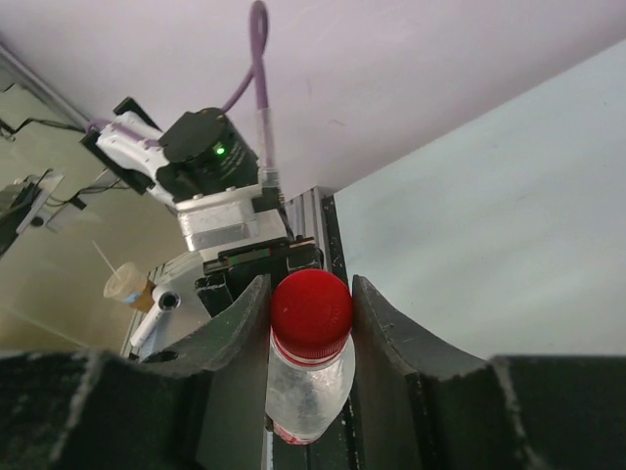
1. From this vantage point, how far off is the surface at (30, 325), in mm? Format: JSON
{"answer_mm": 1307}
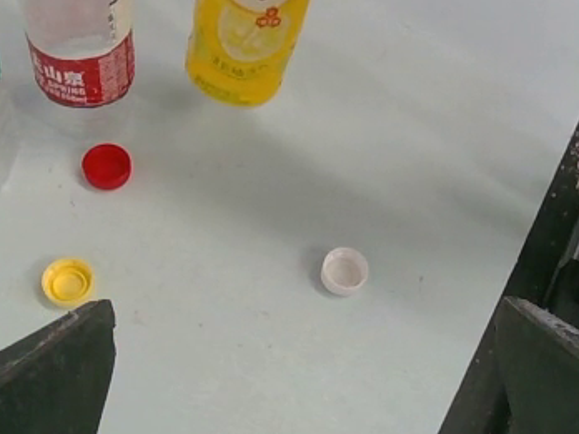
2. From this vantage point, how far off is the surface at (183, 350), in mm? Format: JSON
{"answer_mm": 405}
